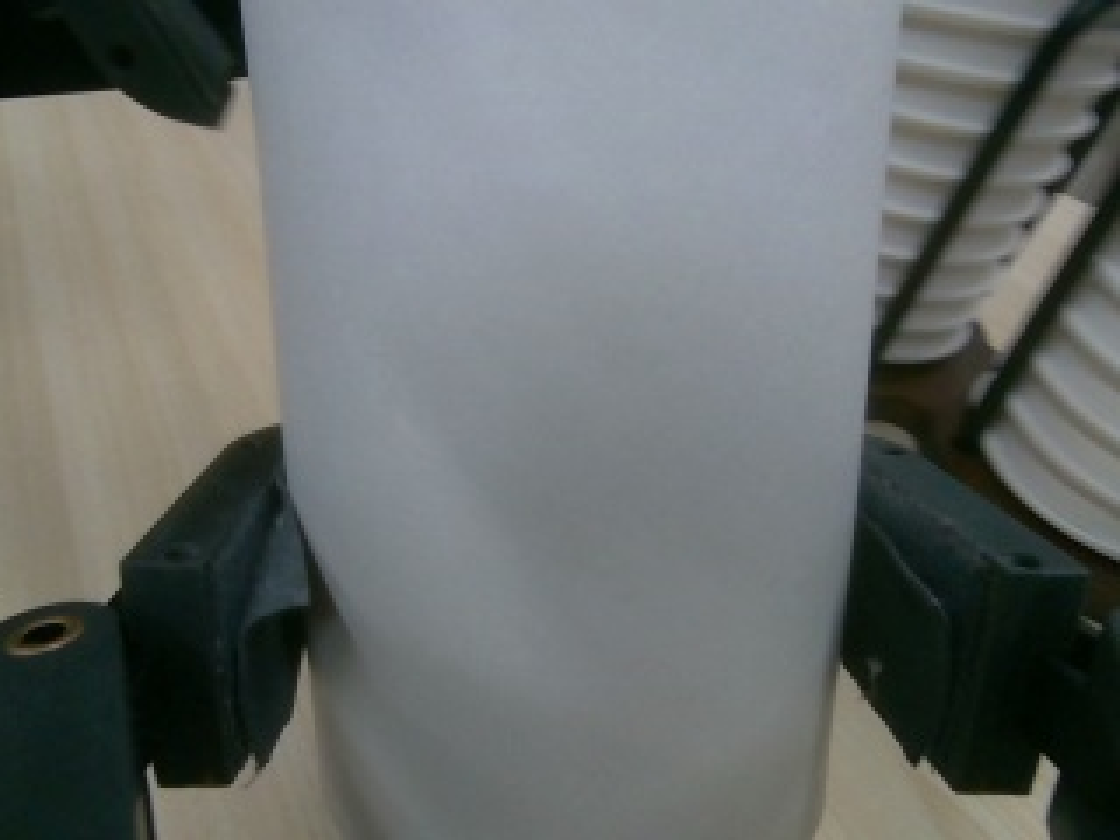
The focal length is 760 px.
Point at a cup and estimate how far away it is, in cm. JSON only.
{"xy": [572, 351], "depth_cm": 5.9}
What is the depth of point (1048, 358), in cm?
19.5
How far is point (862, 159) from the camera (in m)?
0.061
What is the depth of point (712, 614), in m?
0.067
